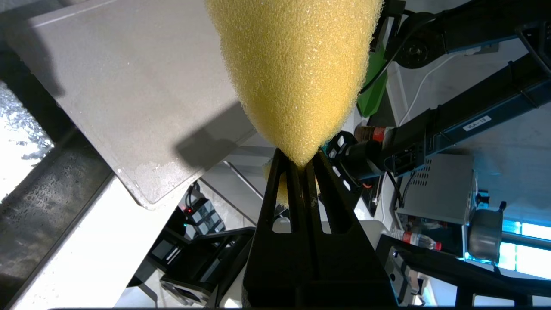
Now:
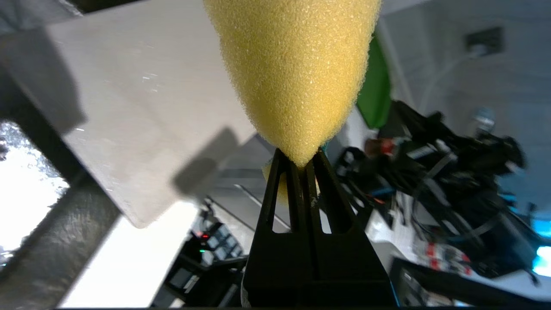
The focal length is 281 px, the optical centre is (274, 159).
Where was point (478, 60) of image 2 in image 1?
[472, 57]
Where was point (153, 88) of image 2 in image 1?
[151, 50]
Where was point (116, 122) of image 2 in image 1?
[112, 82]
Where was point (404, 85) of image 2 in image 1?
[399, 78]
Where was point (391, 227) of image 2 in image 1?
[373, 214]
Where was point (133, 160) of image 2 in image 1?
[127, 123]
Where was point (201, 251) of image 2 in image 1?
[185, 225]
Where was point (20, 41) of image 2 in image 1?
out of view
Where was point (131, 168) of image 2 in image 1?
[124, 131]
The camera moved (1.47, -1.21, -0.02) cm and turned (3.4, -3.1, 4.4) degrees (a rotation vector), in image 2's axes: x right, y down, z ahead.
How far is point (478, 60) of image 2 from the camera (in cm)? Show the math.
Match in image 1: (472, 57)
Lens distortion: small
Corrected for the turn = (472, 57) rotated by (-3.4, 3.1, -4.4) degrees = (483, 56)
Parallax in x = 483 - 478 = 5 px, too small to triangulate
Depth by eye: about 90.4 cm
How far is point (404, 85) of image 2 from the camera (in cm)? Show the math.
Match in image 1: (399, 78)
Lens distortion: small
Corrected for the turn = (399, 78) rotated by (-3.4, 3.1, -4.4) degrees = (409, 84)
Parallax in x = 409 - 404 = 5 px, too small to triangulate
Depth by eye: about 107.9 cm
